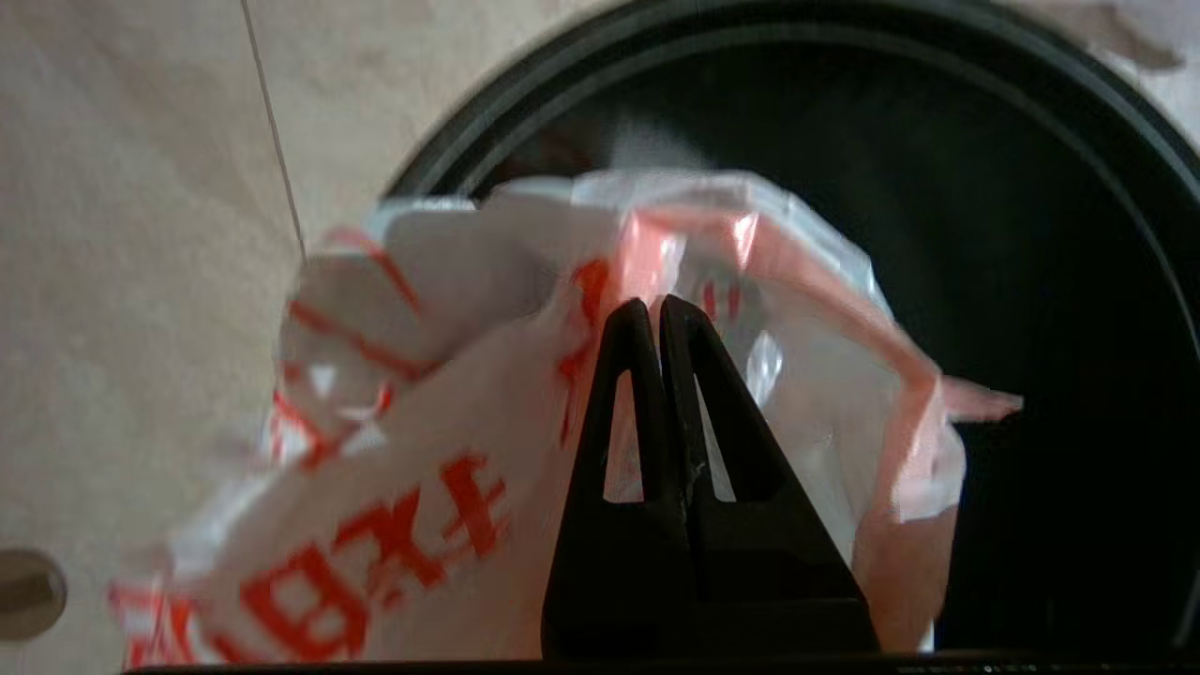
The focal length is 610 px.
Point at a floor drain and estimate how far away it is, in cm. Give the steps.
Location: (31, 577)
Edge pixels: (33, 551), (33, 637)
Size in the image = 637 - 551 = 86 px
Actual size ≈ 5.7 cm
Depth = focal length × actual size / size in the image = 610 × 5.7 / 86 = 40.4 cm
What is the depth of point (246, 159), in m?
0.391
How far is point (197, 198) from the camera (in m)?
0.389
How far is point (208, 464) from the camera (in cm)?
39.8
